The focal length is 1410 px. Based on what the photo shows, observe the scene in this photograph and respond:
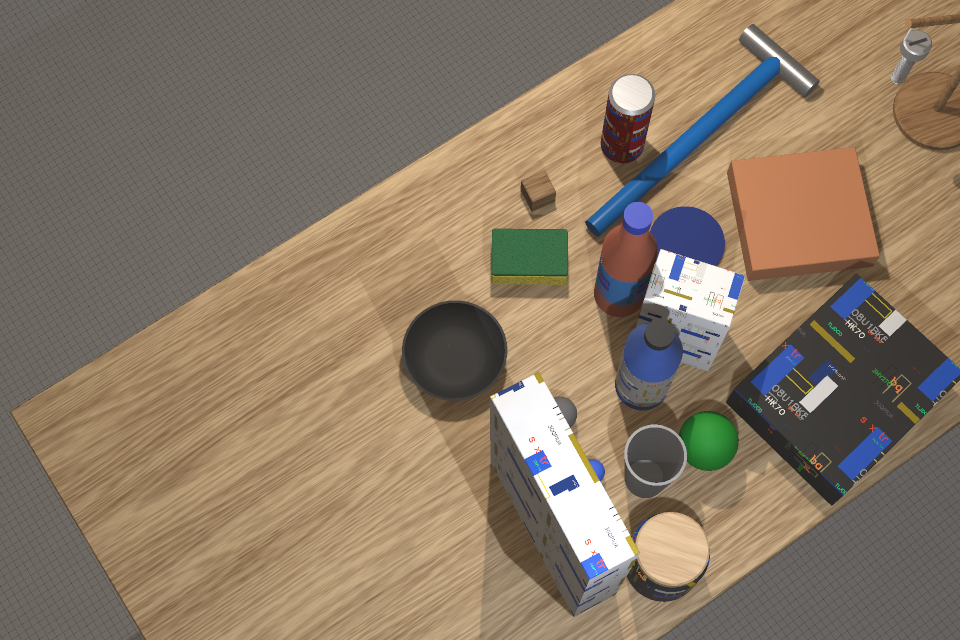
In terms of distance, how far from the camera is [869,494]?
97.24 inches

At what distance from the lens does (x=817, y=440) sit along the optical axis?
153.7 centimetres

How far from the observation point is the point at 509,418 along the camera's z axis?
4.367ft

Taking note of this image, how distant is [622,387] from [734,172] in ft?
0.994

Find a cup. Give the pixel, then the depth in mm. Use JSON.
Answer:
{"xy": [653, 460], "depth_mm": 1584}

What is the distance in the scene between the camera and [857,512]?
2.460 metres

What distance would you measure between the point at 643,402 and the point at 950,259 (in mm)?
418

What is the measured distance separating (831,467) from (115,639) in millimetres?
1383

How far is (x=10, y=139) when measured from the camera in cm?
271.0

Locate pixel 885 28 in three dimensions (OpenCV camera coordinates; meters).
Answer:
(0.510, -0.367, 1.771)

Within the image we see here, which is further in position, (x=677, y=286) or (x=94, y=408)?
(x=94, y=408)

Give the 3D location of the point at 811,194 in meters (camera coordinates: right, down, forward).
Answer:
(0.391, -0.148, 1.660)

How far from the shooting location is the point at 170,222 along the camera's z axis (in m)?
2.651

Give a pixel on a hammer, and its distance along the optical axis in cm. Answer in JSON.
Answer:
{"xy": [709, 122], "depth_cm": 170.2}

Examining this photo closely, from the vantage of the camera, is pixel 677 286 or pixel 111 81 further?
pixel 111 81

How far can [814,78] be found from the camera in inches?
67.77

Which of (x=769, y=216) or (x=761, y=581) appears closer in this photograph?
(x=769, y=216)

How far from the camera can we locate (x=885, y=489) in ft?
8.112

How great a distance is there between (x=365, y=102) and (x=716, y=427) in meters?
1.394
